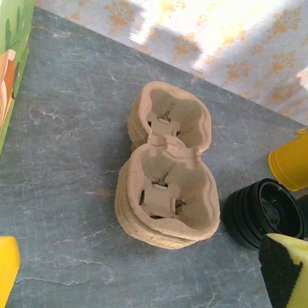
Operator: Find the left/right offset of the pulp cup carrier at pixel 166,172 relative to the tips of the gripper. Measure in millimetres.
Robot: Approximately 35 millimetres right.
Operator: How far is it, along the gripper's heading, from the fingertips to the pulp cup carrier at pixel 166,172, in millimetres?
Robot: Estimated 199 millimetres.
